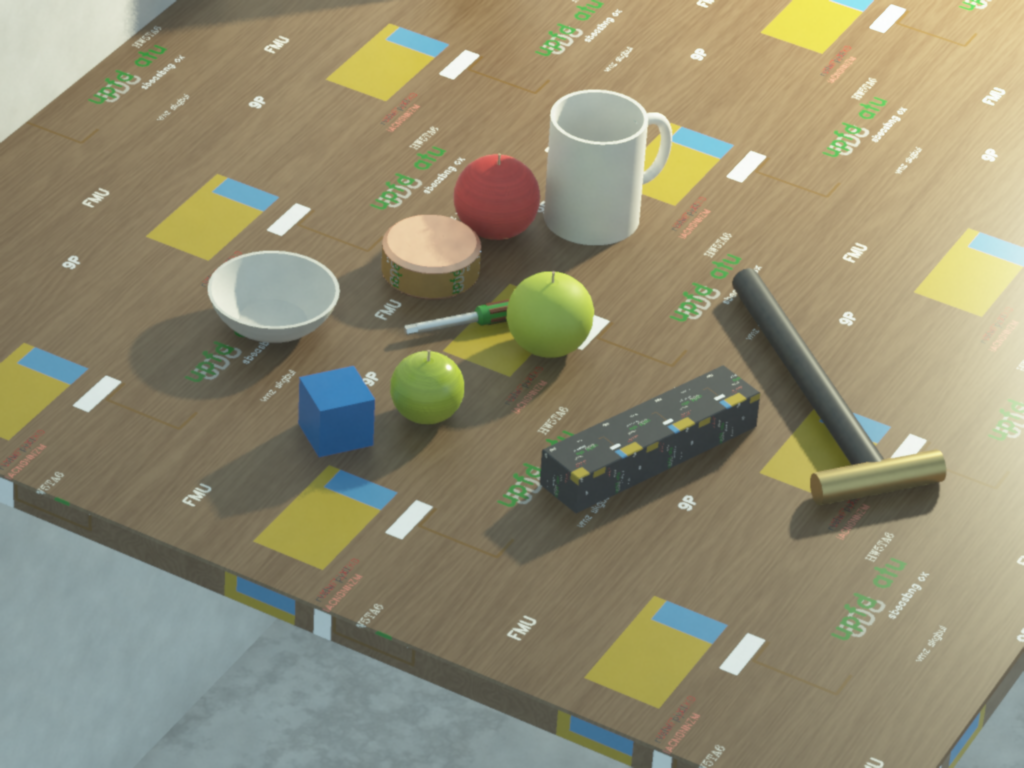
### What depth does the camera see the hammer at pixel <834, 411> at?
About 11.2 feet

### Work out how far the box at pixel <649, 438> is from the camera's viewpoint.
About 11.0 feet

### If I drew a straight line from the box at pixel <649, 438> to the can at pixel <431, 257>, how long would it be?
About 1.0 feet

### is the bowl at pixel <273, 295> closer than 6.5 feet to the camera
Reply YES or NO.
NO

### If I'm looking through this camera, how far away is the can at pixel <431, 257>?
About 11.6 feet

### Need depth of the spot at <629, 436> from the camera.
About 11.0 feet

